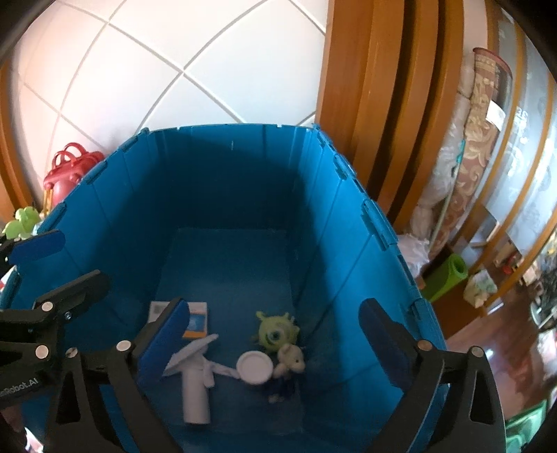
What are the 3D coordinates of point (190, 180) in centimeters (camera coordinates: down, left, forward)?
(-11.7, 18.6, 43.1)

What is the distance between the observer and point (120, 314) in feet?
0.824

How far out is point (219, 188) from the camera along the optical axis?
1.480 ft

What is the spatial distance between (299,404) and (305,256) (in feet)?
0.848

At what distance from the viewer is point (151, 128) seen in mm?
525

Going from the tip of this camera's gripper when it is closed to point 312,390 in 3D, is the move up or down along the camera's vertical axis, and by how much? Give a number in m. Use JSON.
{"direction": "down", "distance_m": 0.191}

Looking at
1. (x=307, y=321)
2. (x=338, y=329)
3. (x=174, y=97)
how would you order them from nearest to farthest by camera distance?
(x=338, y=329), (x=307, y=321), (x=174, y=97)

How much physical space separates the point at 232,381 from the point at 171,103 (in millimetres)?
688

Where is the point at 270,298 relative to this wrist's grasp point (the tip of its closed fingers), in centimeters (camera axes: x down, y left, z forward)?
(8.8, 1.1, 27.6)

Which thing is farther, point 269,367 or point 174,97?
point 174,97

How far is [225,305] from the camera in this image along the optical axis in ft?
1.271

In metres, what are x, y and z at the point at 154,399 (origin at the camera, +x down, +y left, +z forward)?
(0.282, 0.208, 0.241)

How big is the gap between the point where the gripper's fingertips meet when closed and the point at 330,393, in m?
0.190

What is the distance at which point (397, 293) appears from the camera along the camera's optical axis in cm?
14.0

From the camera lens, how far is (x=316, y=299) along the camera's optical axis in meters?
0.298

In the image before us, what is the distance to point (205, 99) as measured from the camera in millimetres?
489

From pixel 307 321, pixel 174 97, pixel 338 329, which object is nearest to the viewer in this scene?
pixel 338 329

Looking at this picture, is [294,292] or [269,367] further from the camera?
[294,292]

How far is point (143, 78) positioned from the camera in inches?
15.80

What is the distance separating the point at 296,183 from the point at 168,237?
31.7cm

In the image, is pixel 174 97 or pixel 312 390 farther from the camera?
pixel 174 97

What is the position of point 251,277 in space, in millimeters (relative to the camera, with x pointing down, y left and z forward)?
(89, 50, 437)

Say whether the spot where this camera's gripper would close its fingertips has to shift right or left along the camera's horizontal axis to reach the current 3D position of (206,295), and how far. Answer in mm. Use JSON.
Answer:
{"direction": "left", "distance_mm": 138}

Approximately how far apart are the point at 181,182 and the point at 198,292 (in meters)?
0.238

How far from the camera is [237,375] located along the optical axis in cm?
29.7

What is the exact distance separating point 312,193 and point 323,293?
6.21 inches

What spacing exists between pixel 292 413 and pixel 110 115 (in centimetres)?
89.2
